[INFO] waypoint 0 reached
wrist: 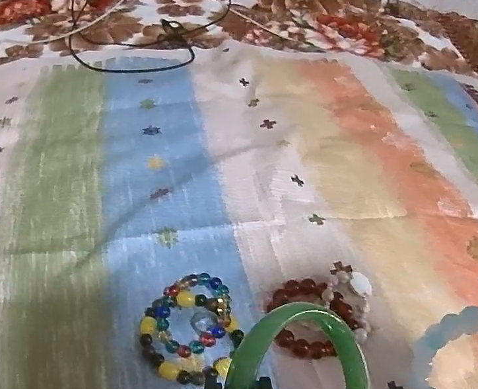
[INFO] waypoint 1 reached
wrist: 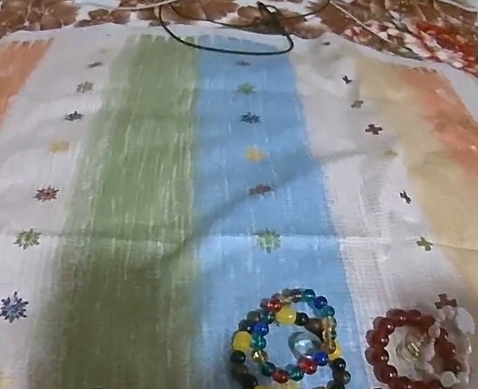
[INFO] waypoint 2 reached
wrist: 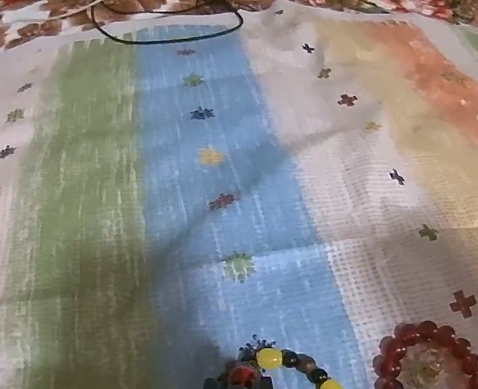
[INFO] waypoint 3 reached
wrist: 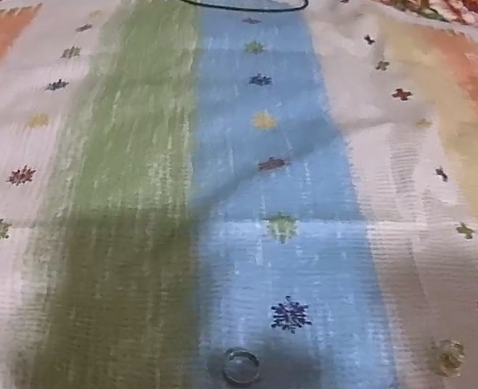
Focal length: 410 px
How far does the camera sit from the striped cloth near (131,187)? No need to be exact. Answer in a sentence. Along the camera's viewing axis, the striped cloth near (131,187) is 27 cm out.
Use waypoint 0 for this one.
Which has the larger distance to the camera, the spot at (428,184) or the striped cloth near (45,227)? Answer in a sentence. Of the two, the spot at (428,184) and the striped cloth near (45,227), the farther is the spot at (428,184).
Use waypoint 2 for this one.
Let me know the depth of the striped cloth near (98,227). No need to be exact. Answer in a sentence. The camera sees the striped cloth near (98,227) at a depth of 28 cm.
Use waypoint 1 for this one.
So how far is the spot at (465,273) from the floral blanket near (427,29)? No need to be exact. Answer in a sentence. The floral blanket near (427,29) lies at a distance from the spot at (465,273) of about 61 cm.
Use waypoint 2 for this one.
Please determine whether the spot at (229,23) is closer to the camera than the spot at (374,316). no
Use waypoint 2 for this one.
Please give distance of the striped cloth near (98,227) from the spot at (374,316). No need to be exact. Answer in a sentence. Taking depth into account, the striped cloth near (98,227) and the spot at (374,316) are 20 cm apart.
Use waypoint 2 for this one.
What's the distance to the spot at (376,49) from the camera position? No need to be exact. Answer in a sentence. Along the camera's viewing axis, the spot at (376,49) is 49 cm out.
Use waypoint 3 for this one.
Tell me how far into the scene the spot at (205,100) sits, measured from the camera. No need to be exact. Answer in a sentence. Along the camera's viewing axis, the spot at (205,100) is 34 cm out.
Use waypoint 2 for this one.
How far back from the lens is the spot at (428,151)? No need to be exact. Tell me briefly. The scene depth at the spot at (428,151) is 35 cm.
